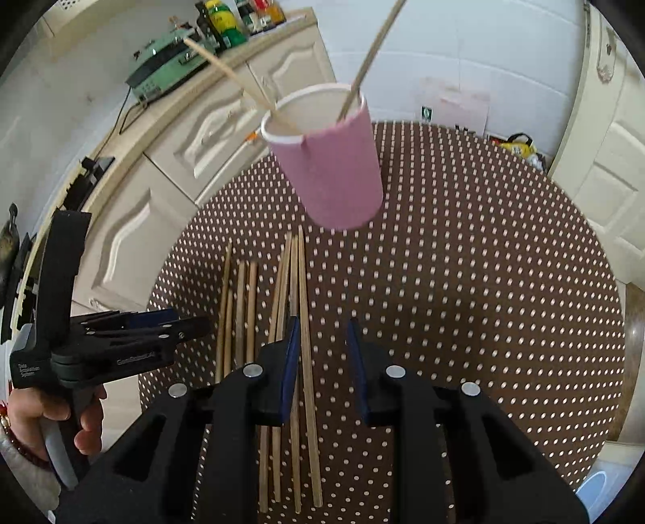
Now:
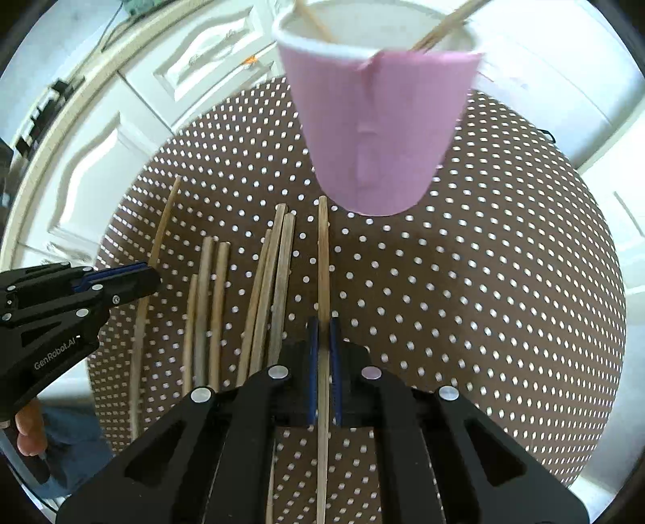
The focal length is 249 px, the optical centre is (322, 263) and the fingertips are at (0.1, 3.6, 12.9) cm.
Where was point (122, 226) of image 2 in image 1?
[167, 285]
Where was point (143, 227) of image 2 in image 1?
[185, 283]
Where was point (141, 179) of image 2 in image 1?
[178, 250]
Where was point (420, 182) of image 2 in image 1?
[368, 204]
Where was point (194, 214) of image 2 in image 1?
[222, 270]
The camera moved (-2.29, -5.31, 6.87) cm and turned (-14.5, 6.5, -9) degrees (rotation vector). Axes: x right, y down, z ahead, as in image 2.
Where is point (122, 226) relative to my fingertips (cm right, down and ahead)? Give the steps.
Match in image 1: (167, 285)
Lens distortion: too large to triangulate
Estimated depth: about 17.4 cm
Right of the camera: about -18.5 cm
Down from the camera: about -3.4 cm
Offset = (right, down, depth) - fingertips = (-18.5, -3.4, 17.4) - (0.1, 3.6, 12.9) = (-18.6, -7.0, 4.5) cm
Is that point where the fingertips would close? no
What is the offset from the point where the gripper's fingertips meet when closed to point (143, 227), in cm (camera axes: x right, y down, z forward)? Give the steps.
Match in image 1: (185, 283)
Lens distortion: too large to triangulate
Estimated depth: about 16.8 cm
Right of the camera: about -15.0 cm
Down from the camera: about -3.0 cm
Offset = (right, down, depth) - fingertips = (-15.0, -3.0, 16.8) - (0.1, 3.6, 12.9) = (-15.1, -6.6, 3.9) cm
Is that point where the fingertips would close? no
